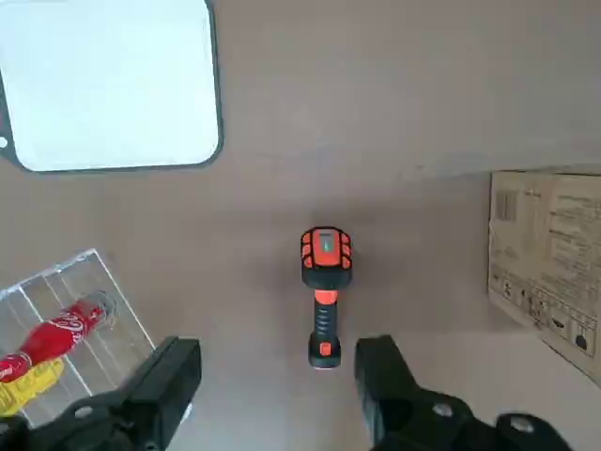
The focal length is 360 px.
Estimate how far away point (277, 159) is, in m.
0.536
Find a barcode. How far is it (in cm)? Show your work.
Pixel: (505, 204)
Opposite edges: (507, 190), (507, 221)
Size in pixels = 221 - 190 = 31 px
True size ≈ 4.2 cm
Depth = focal length × true size / size in pixels = 360 × 4.2 / 31 = 48.8 cm
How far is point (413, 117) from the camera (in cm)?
52.3
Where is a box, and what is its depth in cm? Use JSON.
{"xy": [546, 215], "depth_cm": 40.9}
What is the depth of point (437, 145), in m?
0.529
